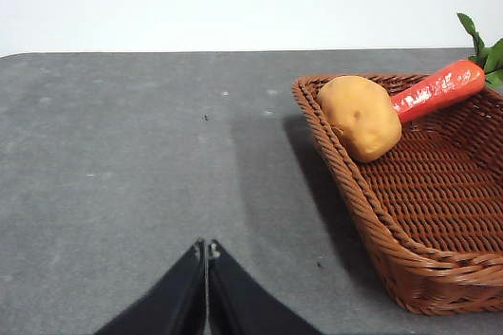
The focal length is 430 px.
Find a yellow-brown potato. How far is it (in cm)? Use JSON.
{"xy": [356, 105], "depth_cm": 37.5}
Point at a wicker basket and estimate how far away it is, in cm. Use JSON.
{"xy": [425, 204], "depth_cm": 34.5}
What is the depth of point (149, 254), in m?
0.308
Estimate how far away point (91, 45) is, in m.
0.720
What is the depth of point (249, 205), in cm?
36.0
